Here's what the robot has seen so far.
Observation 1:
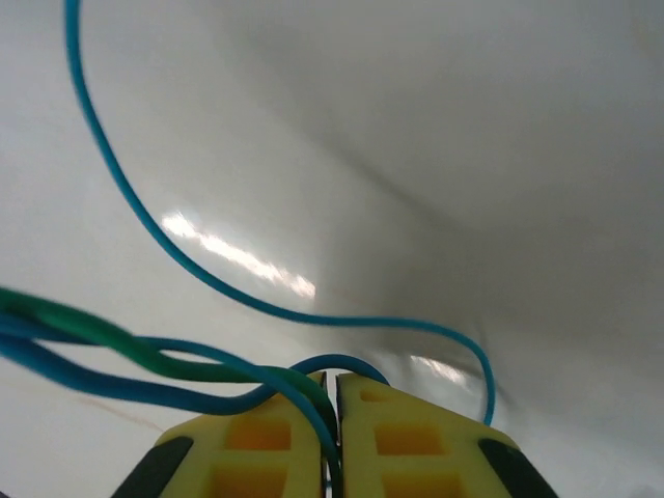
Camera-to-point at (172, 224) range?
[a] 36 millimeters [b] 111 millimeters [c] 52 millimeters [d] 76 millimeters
[b]
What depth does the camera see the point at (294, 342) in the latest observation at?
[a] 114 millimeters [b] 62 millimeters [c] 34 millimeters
[a]
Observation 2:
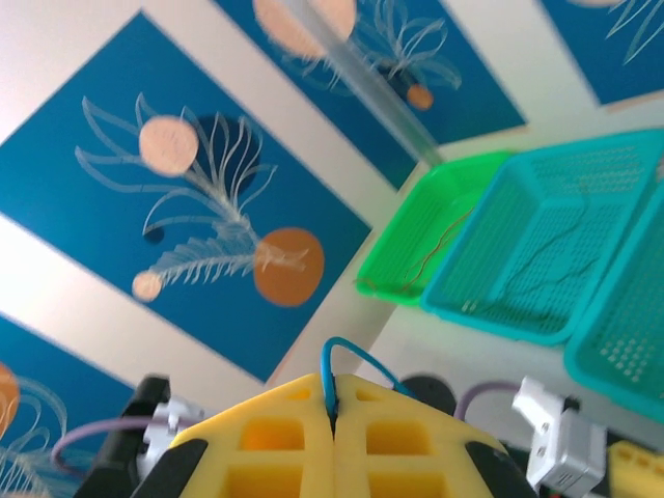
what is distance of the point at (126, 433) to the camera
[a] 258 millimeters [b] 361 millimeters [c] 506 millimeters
[b]
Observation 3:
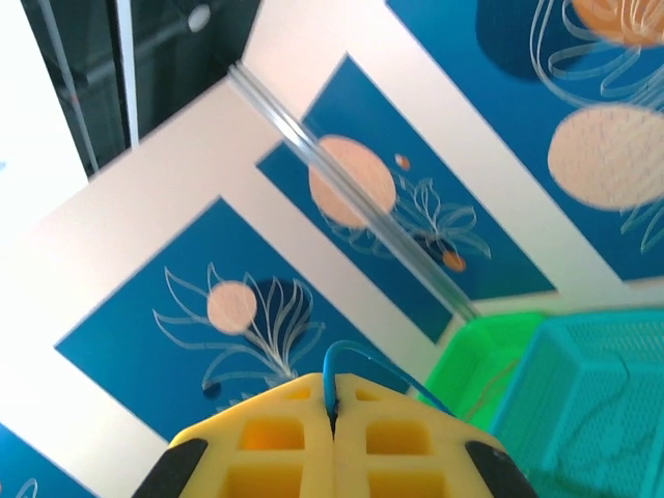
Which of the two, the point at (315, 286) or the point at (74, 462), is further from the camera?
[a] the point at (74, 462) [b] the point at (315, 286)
[b]
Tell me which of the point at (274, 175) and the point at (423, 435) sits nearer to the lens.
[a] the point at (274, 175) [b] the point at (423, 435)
[b]
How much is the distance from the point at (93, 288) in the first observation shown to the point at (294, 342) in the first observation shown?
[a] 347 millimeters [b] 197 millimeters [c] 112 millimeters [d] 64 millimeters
[d]
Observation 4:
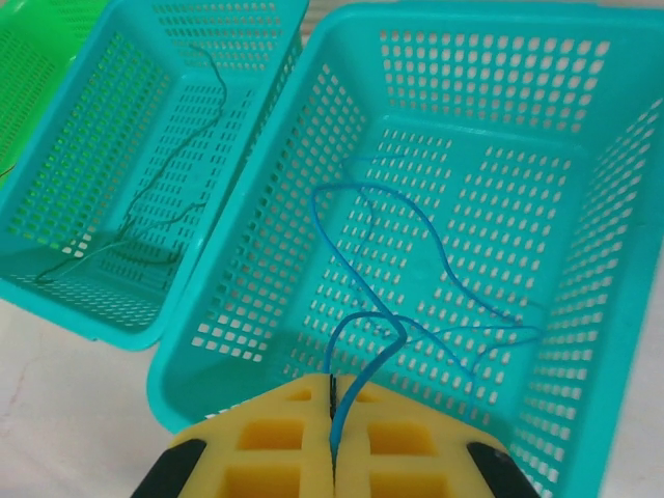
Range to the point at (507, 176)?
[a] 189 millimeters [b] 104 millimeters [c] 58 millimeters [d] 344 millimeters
[d]
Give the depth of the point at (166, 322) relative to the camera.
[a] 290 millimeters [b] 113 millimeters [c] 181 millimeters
[a]
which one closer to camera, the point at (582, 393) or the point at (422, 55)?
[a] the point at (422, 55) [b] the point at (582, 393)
[b]
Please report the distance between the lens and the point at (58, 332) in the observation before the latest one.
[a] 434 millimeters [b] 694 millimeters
[b]
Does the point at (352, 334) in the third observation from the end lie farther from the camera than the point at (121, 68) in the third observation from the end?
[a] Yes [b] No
[a]
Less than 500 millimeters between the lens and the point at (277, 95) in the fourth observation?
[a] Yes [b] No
[a]
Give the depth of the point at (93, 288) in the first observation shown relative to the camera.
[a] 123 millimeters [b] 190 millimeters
[a]
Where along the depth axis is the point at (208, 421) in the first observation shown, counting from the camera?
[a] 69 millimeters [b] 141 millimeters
[a]
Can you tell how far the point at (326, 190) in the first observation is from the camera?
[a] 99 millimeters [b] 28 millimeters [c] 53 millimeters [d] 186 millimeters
[a]
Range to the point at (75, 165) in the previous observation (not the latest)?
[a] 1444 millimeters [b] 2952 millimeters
[b]
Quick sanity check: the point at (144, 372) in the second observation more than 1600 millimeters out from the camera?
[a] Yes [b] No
[b]
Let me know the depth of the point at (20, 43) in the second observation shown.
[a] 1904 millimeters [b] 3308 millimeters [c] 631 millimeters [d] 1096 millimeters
[c]
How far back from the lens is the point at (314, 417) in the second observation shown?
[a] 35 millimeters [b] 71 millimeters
[b]
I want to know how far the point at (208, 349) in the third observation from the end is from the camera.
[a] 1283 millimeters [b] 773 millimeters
[b]
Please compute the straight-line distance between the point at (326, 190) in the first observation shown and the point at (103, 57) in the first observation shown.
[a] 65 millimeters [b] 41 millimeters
[a]
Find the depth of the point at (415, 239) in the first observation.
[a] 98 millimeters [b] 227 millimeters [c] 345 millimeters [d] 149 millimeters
[a]
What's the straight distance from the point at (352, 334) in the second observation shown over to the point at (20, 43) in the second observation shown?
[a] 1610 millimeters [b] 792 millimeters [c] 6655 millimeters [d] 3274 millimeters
[b]
